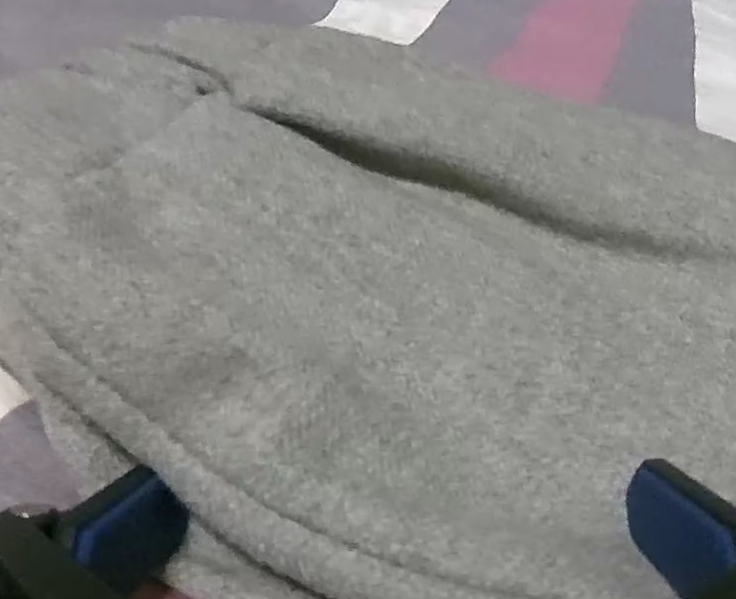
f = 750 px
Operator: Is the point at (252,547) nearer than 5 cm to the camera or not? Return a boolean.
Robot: False
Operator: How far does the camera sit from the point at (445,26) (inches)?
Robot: 15.0 in
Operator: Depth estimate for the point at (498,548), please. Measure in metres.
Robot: 0.123 m
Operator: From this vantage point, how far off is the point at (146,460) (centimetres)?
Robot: 12.4 cm
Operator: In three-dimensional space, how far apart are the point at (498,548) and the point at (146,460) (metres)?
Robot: 0.063 m
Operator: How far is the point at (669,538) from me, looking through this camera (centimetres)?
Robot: 11.4 cm
